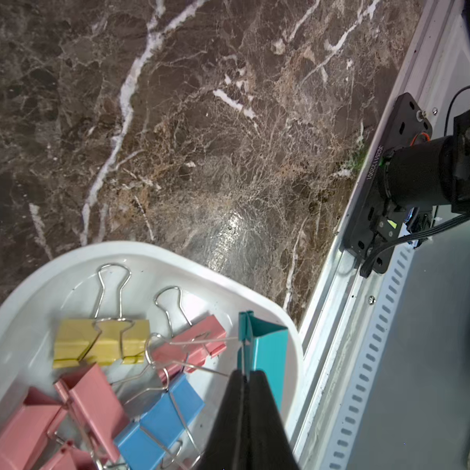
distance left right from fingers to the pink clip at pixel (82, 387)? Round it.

About 9 cm to the left.

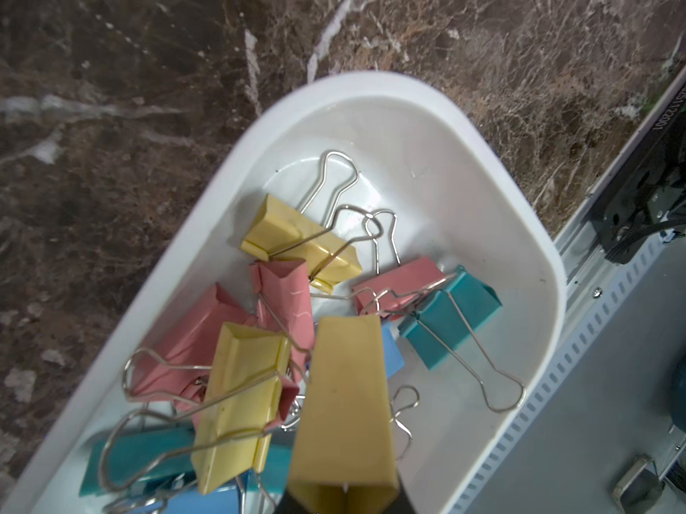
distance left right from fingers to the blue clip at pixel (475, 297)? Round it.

About 7 cm to the right.

